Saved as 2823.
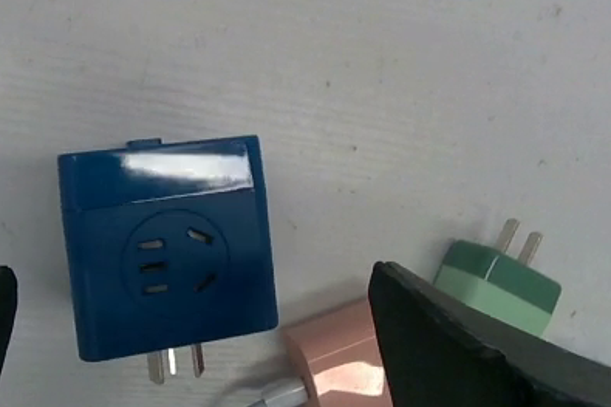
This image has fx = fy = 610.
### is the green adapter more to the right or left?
right

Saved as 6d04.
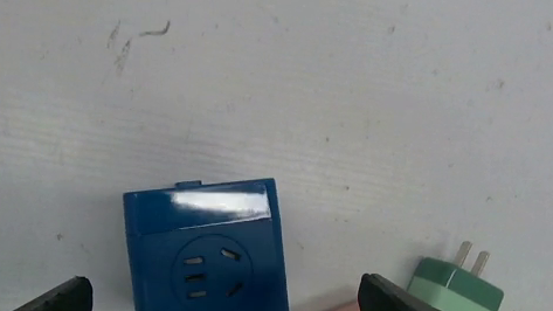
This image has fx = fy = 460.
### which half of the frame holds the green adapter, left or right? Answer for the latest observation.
right

